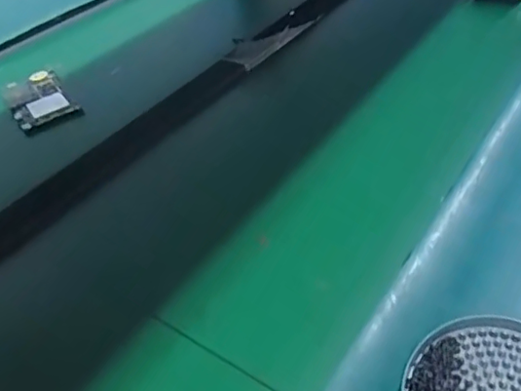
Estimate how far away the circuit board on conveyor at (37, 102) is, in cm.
67.0
